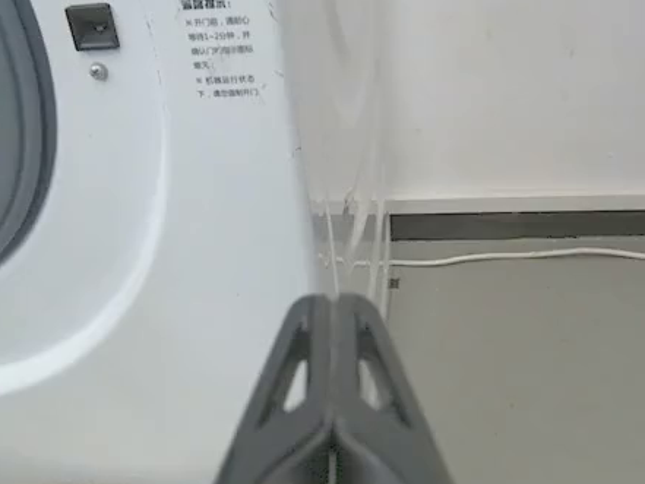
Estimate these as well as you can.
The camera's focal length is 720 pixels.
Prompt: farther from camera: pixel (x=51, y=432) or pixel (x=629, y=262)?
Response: pixel (x=629, y=262)

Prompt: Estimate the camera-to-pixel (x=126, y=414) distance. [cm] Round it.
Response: 47 centimeters

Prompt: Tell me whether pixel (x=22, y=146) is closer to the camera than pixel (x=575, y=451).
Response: yes

